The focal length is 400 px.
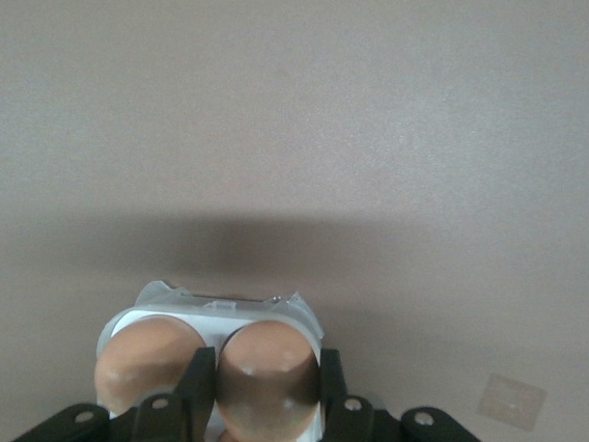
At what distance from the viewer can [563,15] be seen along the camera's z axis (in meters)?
0.19

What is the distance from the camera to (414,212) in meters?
0.20

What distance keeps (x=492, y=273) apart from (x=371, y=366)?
0.250 feet

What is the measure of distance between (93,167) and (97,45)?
0.205 ft

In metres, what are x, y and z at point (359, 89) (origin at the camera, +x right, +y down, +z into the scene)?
(0.032, -0.064, 0.196)

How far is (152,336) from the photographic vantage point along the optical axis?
16.6 cm

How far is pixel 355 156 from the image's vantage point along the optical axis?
0.20 meters

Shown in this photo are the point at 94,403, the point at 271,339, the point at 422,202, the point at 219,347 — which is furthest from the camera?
the point at 94,403

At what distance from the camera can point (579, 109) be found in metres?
0.19

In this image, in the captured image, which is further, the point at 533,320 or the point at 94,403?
the point at 94,403

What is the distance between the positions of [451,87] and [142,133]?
15.5 centimetres

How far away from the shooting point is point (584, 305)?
0.19 meters

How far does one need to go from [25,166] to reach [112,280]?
0.251ft

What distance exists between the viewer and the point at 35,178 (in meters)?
0.21

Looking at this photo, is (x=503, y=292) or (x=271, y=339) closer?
(x=271, y=339)

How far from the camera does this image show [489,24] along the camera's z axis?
0.19 m

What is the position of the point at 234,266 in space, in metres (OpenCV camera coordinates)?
(-0.031, 0.023, 0.207)

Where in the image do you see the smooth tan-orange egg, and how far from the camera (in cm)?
[264, 386], 13.8 cm
